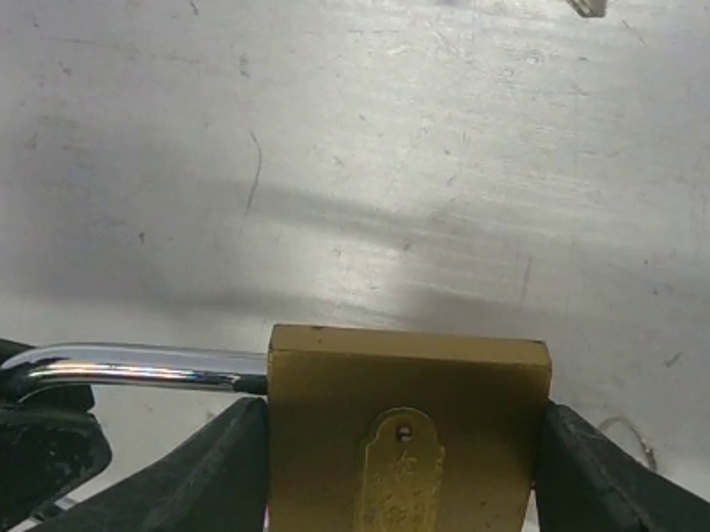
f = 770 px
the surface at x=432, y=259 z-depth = 17 cm
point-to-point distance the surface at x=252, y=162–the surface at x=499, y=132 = 6 cm
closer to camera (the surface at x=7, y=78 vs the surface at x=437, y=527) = the surface at x=437, y=527
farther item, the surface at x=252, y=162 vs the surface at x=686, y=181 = the surface at x=252, y=162
